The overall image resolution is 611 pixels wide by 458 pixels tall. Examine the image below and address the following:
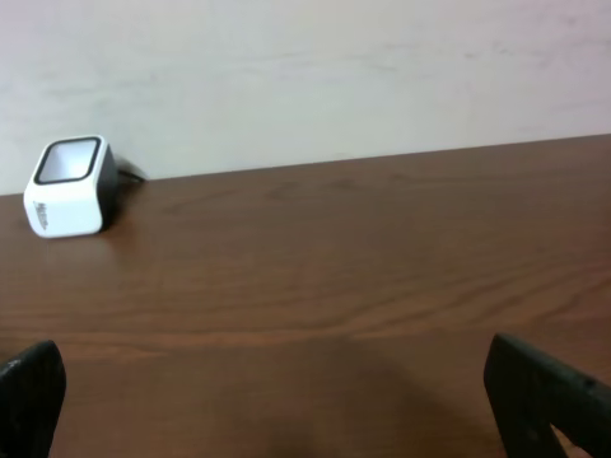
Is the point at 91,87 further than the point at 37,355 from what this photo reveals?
Yes

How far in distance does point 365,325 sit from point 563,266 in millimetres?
180

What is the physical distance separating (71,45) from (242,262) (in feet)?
1.151

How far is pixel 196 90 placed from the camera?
521mm

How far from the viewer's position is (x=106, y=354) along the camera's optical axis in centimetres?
30.7

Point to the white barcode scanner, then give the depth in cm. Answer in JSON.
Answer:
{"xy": [66, 188], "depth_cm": 43.2}

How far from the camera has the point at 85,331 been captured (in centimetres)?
32.9

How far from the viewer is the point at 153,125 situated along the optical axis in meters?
0.538

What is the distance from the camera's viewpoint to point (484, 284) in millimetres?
351

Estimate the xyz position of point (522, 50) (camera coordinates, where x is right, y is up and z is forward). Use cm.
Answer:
(27.0, 22.4, 53.7)

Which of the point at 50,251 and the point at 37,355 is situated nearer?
the point at 37,355

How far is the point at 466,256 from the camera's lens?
38.5 centimetres

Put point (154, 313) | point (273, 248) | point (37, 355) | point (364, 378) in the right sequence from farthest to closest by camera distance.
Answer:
point (273, 248), point (154, 313), point (364, 378), point (37, 355)

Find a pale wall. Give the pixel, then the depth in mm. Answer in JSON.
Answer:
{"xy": [273, 64], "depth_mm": 514}

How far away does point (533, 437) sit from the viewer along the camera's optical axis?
0.086 meters

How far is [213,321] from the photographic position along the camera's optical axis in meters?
0.332

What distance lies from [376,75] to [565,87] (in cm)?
25.4

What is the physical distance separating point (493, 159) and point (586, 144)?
5.19 inches

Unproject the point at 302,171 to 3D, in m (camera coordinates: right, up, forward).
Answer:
(-0.006, 0.079, 0.564)
